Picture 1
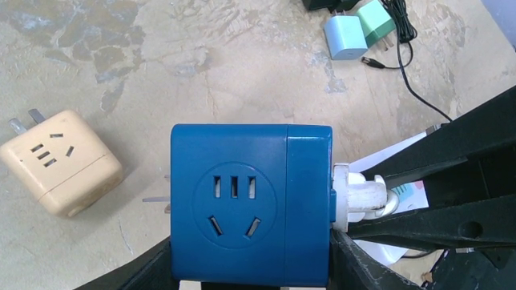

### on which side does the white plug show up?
right

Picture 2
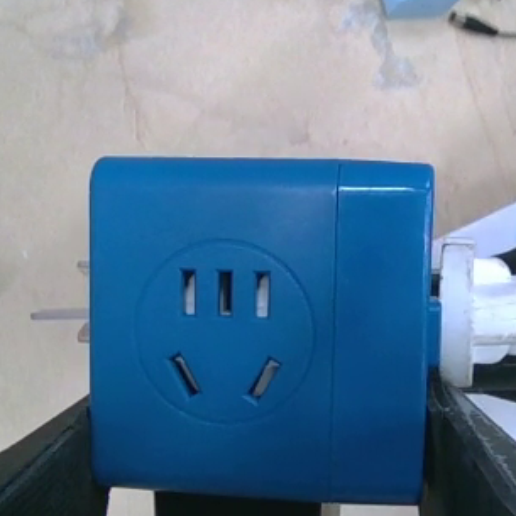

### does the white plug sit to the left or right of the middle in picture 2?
right

